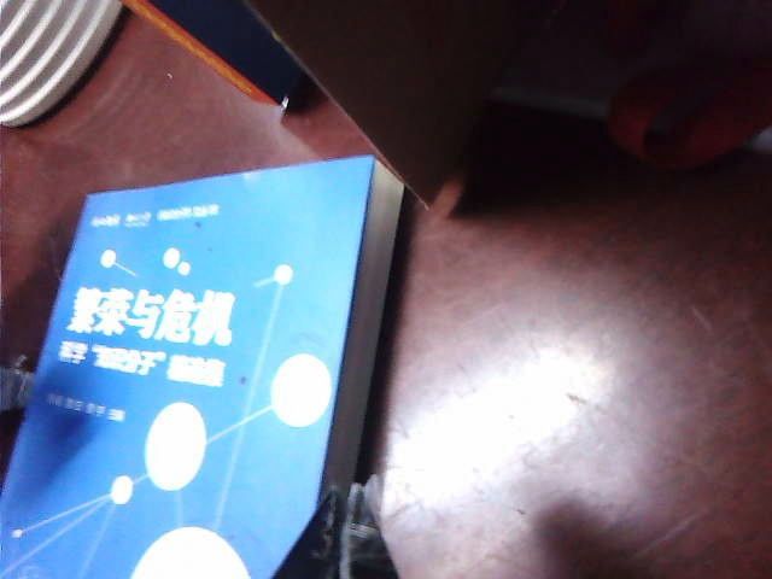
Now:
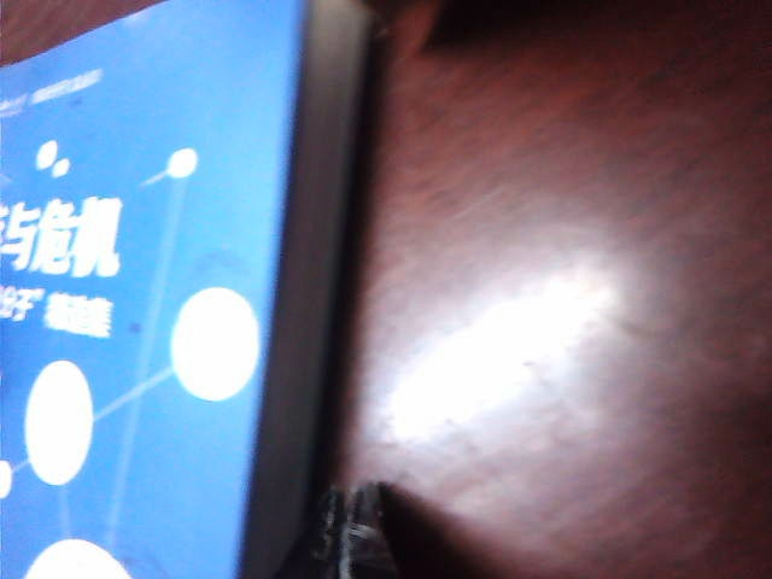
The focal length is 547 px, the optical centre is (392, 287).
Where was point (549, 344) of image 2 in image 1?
[524, 405]
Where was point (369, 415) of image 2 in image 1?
[407, 449]
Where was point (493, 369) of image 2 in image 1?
[490, 420]
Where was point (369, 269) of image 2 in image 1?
[410, 352]
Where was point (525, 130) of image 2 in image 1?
[512, 273]
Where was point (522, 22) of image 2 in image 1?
[512, 208]
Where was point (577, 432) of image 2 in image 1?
[539, 459]
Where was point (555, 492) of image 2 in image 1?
[526, 498]
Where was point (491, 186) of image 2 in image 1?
[491, 305]
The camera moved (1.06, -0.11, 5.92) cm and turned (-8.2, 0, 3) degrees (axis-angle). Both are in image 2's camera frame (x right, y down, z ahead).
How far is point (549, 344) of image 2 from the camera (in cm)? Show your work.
In image 1: (524, 405)
Lens distortion: small
Without the rotation = (524, 405) rotated by (8.2, 0, -3) degrees = (525, 318)
Parallax in y = 318 − 344 = -26 px
Pixels from centre = 318 − 287 = 31 px
Depth = (focal length × move down − pixels from centre × move ahead) ÷ parallax = (547 × (-0.11) − 31 × 5.92) ÷ (-26) = (-60.17 − 183.52) ÷ (-26) = -243.69 ÷ (-26) = 9.4 cm
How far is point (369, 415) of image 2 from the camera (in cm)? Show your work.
In image 1: (407, 449)
Lens distortion: small
Without the rotation = (407, 449) rotated by (8.2, 0, -3) degrees = (413, 366)
Parallax in y = 366 − 415 = -49 px
Pixels from centre = 366 − 287 = 79 px
Depth = (focal length × move down − pixels from centre × move ahead) ÷ parallax = (547 × (-0.11) − 79 × 5.92) ÷ (-49) = (-60.17 − 467.68) ÷ (-49) = -527.85 ÷ (-49) = 10.8 cm
